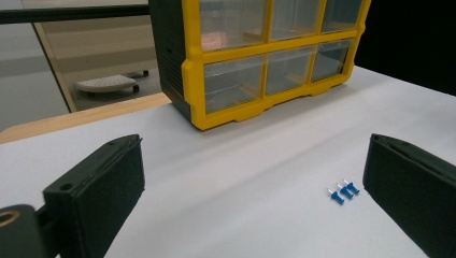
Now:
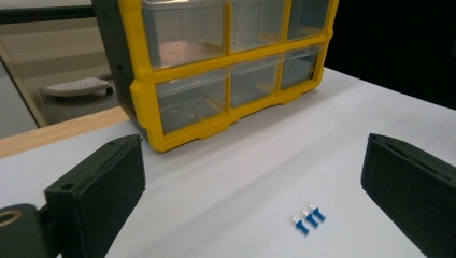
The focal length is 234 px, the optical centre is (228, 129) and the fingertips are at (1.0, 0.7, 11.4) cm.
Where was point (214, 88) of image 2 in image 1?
[249, 77]
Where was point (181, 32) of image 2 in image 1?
[221, 24]
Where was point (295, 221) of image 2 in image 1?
[330, 192]
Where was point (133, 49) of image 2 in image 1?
[188, 31]
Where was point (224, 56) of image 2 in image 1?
[263, 43]
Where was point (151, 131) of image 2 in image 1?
[195, 109]
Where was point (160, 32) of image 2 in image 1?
[204, 23]
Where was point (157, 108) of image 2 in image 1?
[203, 87]
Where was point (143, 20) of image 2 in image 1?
[199, 4]
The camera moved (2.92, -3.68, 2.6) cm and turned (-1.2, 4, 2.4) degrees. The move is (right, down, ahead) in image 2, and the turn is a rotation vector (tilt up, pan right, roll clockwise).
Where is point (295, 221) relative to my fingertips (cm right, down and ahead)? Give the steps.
In image 1: (330, 192)
Lens distortion: small
Corrected for the turn = (330, 192) rotated by (1.2, -4, -2.4) degrees = (313, 181)
Parallax in y = 181 - 221 = -40 px
Pixels from centre = 181 - 129 = 52 px
Depth = (focal length * move down - pixels from centre * move ahead) / parallax = (234 * (-3.68) - 52 * 2.6) / (-40) = (-861.12 - 135.2) / (-40) = -996.32 / (-40) = 24.9 cm
Right of the camera = (x - centre x) * depth / focal length = (295 - 228) * 24.9 / 234 = 7.1 cm
Down from the camera = (y - centre y) * depth / focal length = (221 - 129) * 24.9 / 234 = 9.8 cm
Offset = (right, down, depth) - fingertips = (7.1, 9.8, 24.9) - (1.0, 0.7, 11.4) = (6.1, 9.1, 13.5) cm
If I closed now, would that point be between the fingertips? no
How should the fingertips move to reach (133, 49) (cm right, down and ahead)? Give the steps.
In image 1: (188, 31)
Lens distortion: small
Corrected for the turn = (188, 31) rotated by (1.2, -4, -2.4) degrees = (166, 26)
Parallax in x = 166 - 133 = 33 px
Pixels from centre = 166 - 228 = -62 px
Depth = (focal length * move right - pixels from centre * move ahead) / parallax = (234 * 2.92 - (-62) * 2.6) / 33 = (683.28 - (-161.2)) / 33 = 844.48 / 33 = 25.6 cm
Right of the camera = (x - centre x) * depth / focal length = (133 - 228) * 25.6 / 234 = -10.4 cm
Down from the camera = (y - centre y) * depth / focal length = (49 - 129) * 25.6 / 234 = -8.8 cm
Offset = (right, down, depth) - fingertips = (-10.4, -8.8, 25.6) - (1.0, 0.7, 11.4) = (-11.4, -9.5, 14.2) cm
If I closed now, would that point be between the fingertips? no
